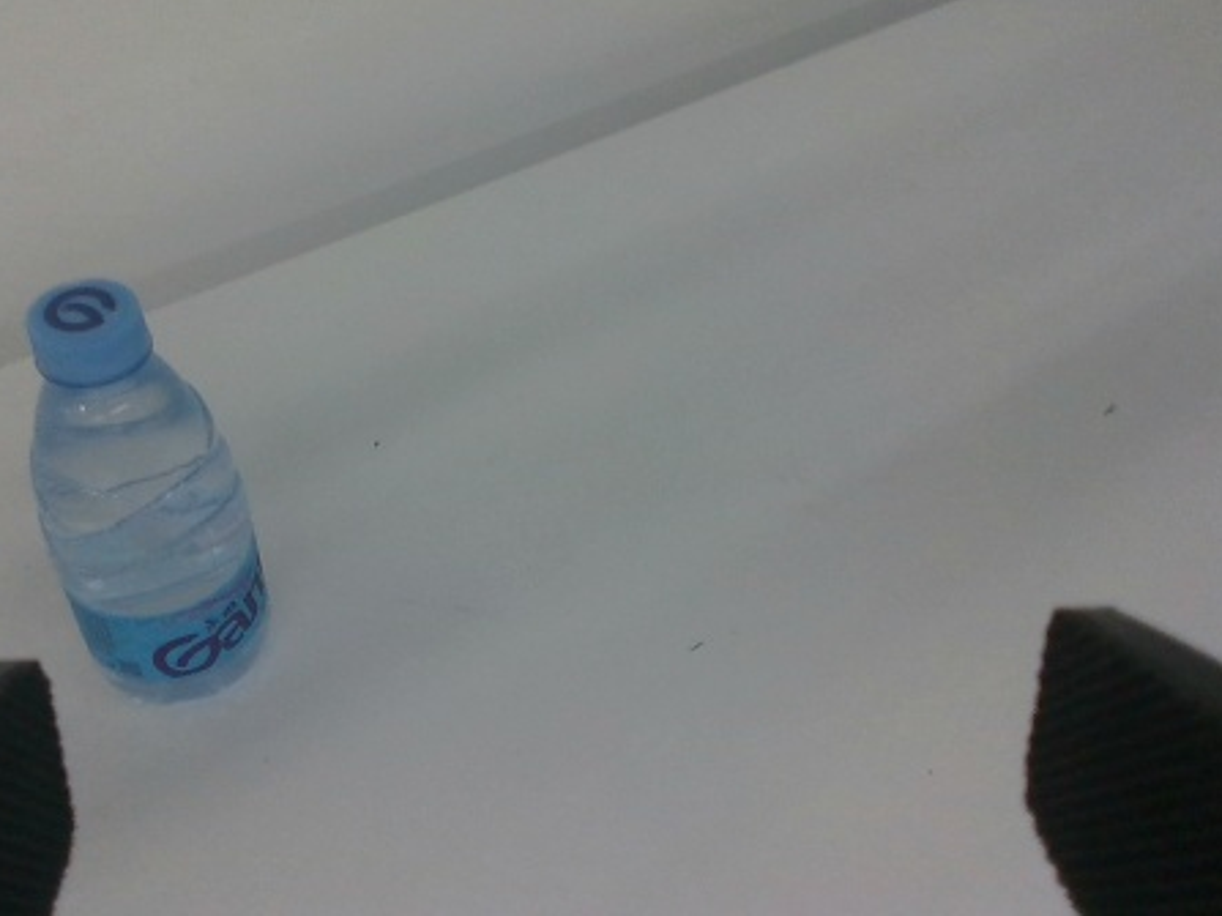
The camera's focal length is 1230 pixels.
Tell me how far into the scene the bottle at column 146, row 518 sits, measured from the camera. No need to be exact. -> The camera sees the bottle at column 146, row 518 at a depth of 0.39 meters.
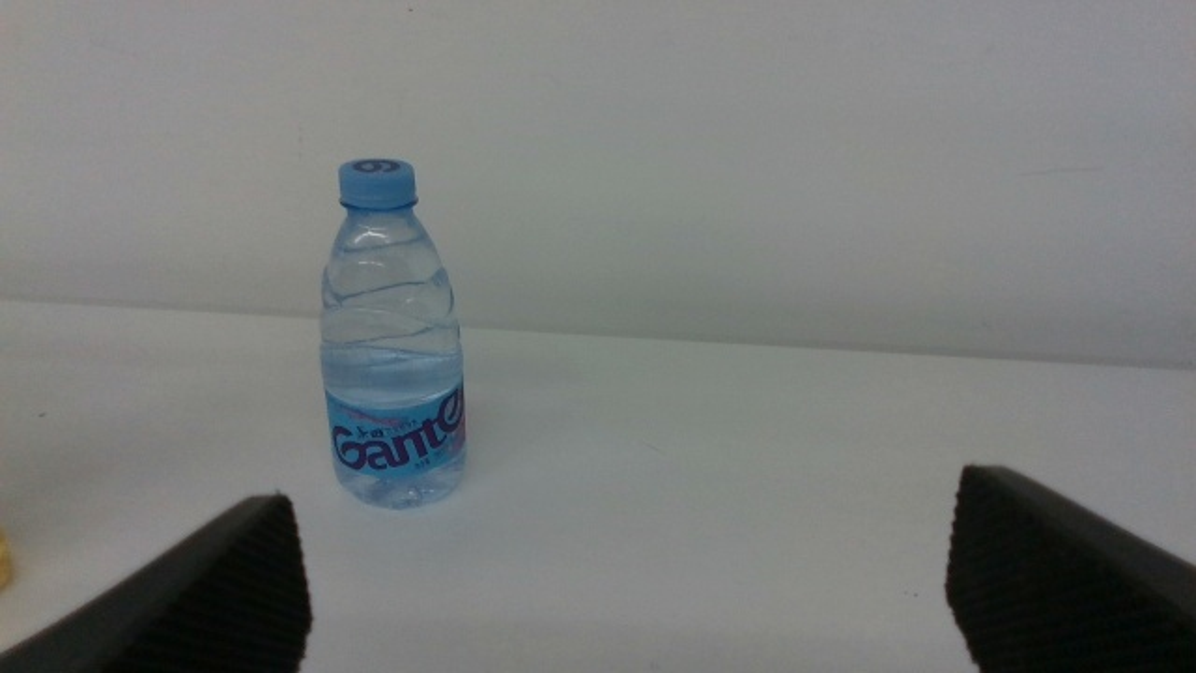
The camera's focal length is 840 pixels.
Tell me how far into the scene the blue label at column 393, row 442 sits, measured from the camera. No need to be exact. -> The camera sees the blue label at column 393, row 442 at a depth of 0.41 meters.
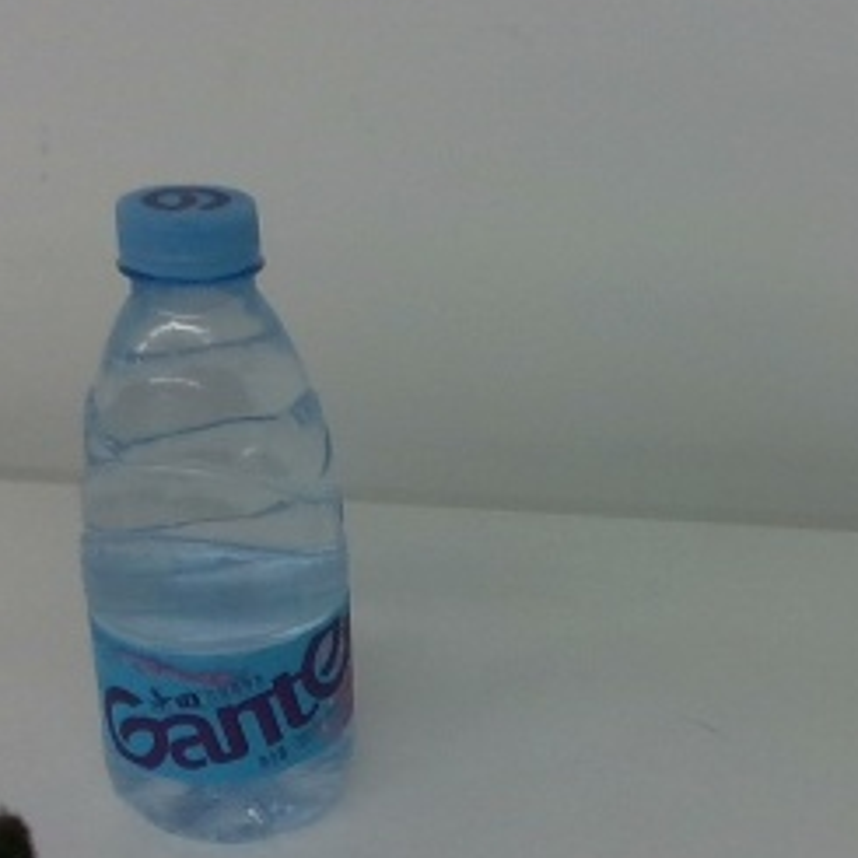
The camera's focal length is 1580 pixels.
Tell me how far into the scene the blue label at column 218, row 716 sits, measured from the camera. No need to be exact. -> The camera sees the blue label at column 218, row 716 at a depth of 0.41 meters.
